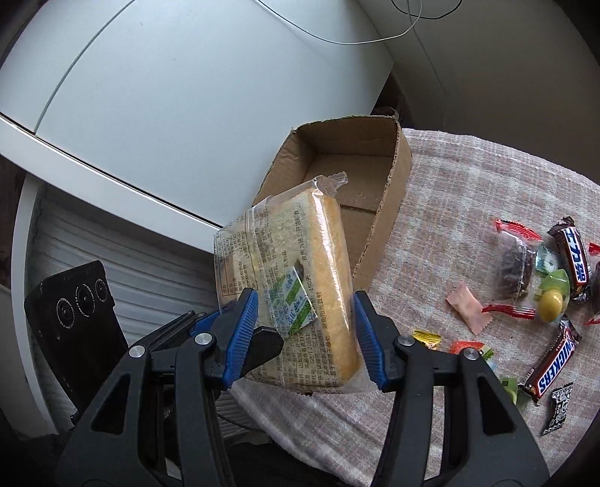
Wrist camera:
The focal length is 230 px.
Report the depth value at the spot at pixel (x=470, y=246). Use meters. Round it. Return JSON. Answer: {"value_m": 0.18}
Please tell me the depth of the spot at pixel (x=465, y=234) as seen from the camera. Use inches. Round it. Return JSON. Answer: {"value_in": 7}
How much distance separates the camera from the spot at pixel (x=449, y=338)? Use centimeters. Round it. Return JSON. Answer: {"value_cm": 16}
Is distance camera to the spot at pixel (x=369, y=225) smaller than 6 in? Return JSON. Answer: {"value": false}
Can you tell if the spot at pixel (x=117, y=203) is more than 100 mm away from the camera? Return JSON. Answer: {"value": true}
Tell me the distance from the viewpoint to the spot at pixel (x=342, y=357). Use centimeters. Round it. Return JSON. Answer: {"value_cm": 9}
